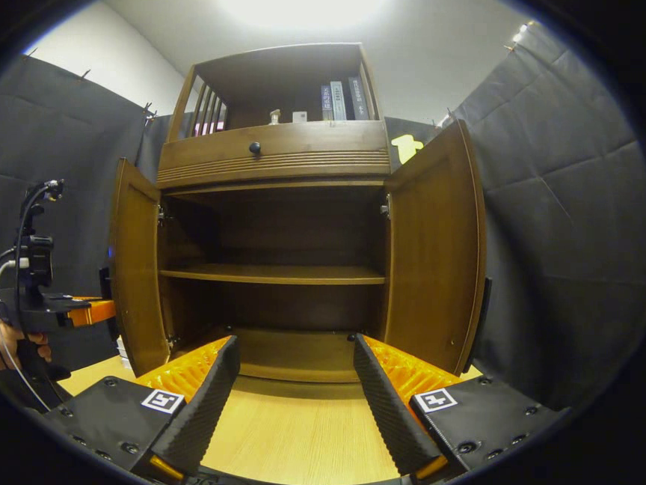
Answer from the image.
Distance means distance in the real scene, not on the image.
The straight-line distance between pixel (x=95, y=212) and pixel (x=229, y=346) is 1357 mm.
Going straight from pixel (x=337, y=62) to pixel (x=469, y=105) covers 833 mm.
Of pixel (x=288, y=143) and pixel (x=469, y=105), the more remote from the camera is pixel (x=469, y=105).
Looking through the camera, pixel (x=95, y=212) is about 832 mm away.
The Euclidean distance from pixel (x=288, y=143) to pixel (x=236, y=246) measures 499 mm.
